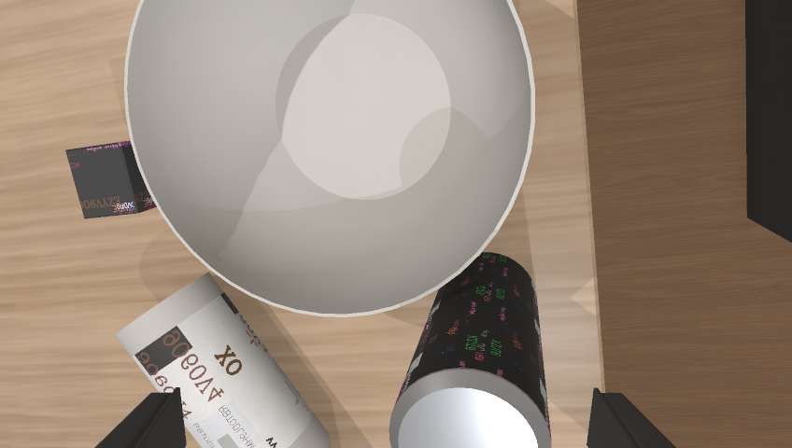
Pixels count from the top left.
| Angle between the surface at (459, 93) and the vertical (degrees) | 51 deg |
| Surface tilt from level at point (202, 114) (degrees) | 56 deg |
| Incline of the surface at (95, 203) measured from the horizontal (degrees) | 0 deg |
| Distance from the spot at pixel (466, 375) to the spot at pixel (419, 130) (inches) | 5.8 inches |
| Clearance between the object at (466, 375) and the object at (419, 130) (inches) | 0.4 inches |
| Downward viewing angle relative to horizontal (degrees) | 71 deg |
